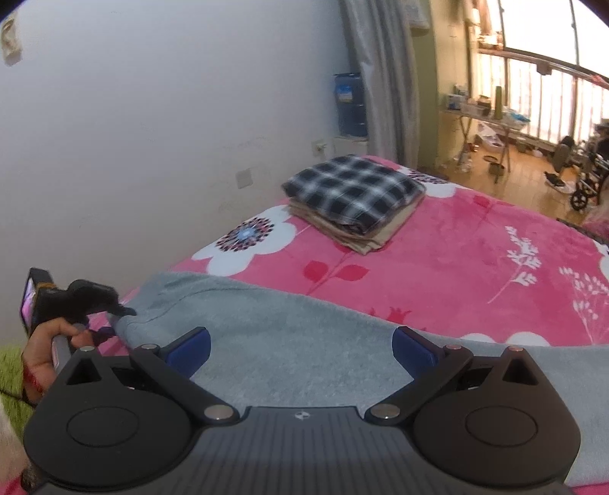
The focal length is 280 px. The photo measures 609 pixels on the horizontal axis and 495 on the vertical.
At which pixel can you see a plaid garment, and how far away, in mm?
[355,190], 561 mm

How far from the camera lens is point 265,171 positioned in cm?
144.5

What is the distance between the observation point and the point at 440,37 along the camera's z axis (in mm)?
1337

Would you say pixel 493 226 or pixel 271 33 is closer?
pixel 493 226

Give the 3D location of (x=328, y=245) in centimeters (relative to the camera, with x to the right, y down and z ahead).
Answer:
(4.6, -0.3, 54.6)

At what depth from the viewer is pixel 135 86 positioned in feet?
2.804

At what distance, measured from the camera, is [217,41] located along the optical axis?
982 millimetres

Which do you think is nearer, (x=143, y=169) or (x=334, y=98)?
(x=143, y=169)

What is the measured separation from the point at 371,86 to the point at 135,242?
4.528 ft

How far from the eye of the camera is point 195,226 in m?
1.296

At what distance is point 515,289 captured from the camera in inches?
14.85

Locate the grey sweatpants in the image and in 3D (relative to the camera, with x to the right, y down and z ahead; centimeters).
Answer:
(290, 336), at (-1.9, 11.9, 37.4)

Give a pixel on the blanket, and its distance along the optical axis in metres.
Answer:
[477, 267], 0.436 metres

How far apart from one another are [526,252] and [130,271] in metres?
1.426

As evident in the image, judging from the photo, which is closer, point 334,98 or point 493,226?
point 493,226

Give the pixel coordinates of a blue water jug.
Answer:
(351, 104)

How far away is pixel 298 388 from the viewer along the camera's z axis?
306mm

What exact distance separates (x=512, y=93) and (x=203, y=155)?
2.894m

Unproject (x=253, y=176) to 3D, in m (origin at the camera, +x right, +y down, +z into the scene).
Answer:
(-0.257, -0.361, 1.408)

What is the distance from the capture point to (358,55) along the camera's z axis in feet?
4.123

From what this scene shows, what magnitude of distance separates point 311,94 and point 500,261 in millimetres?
1341
